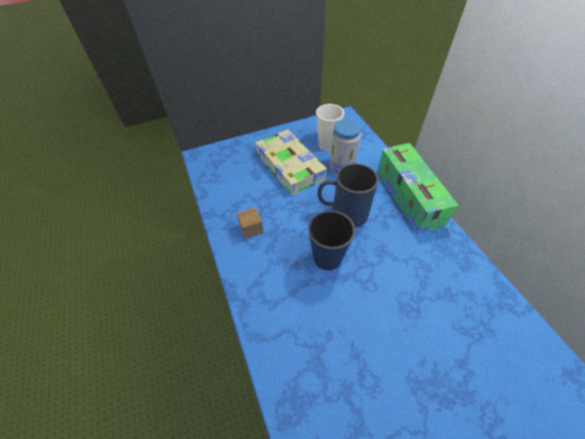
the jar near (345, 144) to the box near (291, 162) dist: 5.4 inches
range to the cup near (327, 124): 30.8 inches
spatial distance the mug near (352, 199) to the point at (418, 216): 5.9 inches
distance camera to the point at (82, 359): 50.6 inches
